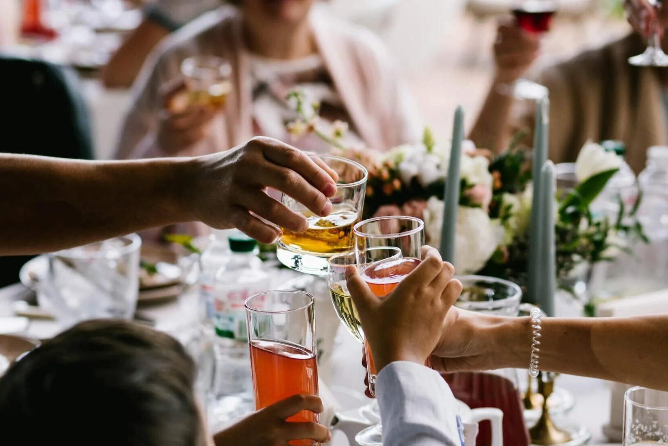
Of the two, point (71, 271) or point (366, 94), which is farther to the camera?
point (366, 94)

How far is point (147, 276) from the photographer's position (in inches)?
78.9

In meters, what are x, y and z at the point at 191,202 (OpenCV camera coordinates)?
(-0.22, -0.03, 1.30)

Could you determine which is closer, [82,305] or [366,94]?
[82,305]

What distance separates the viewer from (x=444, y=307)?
39.0 inches

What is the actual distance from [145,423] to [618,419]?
2.89 feet

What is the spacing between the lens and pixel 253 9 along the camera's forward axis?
274 cm

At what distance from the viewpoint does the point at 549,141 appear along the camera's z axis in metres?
2.60

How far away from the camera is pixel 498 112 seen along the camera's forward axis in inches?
96.0

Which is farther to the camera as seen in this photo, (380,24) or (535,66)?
(380,24)

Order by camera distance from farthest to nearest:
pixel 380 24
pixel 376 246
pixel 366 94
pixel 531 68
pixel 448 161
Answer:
pixel 380 24, pixel 366 94, pixel 531 68, pixel 448 161, pixel 376 246

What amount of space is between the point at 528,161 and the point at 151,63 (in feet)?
5.30

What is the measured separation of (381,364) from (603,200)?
109 cm

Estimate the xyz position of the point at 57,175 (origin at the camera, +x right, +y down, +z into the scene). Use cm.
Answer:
(-45, -8, 138)

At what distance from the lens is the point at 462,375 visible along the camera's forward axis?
1.32 metres

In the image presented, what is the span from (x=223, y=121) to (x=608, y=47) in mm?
1236

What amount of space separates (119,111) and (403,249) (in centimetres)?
332

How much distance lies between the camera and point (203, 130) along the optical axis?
2510mm

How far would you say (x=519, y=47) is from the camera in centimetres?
233

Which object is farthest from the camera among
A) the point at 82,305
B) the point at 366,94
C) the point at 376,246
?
the point at 366,94

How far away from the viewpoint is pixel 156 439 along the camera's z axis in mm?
818

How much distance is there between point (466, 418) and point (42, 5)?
12.3ft

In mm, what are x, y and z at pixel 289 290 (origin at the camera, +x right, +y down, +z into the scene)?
(-59, 90, 1120)
